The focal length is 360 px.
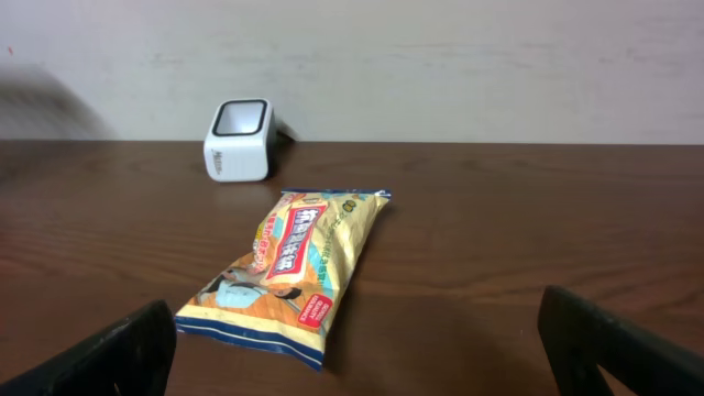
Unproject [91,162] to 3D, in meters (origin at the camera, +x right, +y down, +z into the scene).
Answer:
(-0.436, -0.058, 0.600)

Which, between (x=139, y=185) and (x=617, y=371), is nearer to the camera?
(x=617, y=371)

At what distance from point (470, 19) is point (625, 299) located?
38.1 centimetres

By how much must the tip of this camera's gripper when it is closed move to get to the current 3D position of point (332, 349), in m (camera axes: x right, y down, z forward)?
(-0.012, 0.082, 0.178)

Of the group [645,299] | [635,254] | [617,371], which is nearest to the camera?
[617,371]

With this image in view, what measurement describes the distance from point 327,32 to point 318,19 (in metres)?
0.021

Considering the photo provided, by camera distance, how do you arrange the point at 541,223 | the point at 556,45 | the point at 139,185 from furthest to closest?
1. the point at 139,185
2. the point at 556,45
3. the point at 541,223

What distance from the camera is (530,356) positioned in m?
0.257

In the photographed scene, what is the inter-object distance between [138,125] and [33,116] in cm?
21.4

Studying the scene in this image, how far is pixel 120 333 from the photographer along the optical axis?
0.073 metres

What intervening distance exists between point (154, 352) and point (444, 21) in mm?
519

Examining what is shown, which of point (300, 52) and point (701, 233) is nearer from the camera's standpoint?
point (701, 233)

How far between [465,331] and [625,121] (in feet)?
1.509

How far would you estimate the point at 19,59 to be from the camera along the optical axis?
1.999 feet

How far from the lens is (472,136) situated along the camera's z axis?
0.572 m

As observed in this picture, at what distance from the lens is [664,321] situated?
0.275m

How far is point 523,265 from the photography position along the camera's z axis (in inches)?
13.13

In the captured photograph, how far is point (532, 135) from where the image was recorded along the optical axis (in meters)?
0.557

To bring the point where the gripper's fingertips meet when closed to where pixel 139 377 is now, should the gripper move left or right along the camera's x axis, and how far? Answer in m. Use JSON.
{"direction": "left", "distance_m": 0.048}

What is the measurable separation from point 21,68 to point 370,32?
61.2 centimetres

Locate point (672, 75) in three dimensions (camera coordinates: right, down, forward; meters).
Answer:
(0.443, -0.166, 0.484)

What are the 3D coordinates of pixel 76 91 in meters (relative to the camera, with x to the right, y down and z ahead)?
(-0.484, -0.186, 0.627)

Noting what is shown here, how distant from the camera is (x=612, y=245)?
1.151 ft

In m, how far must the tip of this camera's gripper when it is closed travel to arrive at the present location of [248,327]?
0.182

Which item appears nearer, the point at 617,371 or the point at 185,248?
the point at 617,371

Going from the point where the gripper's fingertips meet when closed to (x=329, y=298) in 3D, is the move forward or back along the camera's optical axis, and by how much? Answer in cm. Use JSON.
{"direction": "forward", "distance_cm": 17.3}

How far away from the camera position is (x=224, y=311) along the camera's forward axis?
262 millimetres
